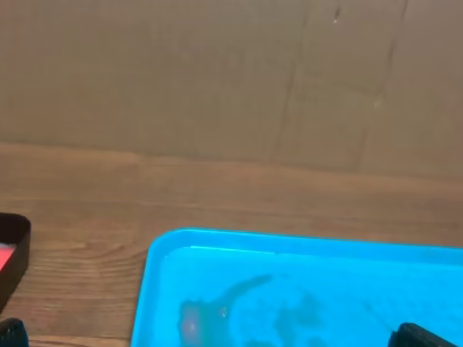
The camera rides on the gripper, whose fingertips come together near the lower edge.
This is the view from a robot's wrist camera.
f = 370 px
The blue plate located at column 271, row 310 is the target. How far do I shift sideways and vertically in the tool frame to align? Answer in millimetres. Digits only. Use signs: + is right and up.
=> 55, -157
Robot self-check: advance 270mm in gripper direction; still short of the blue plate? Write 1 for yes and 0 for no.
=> 0
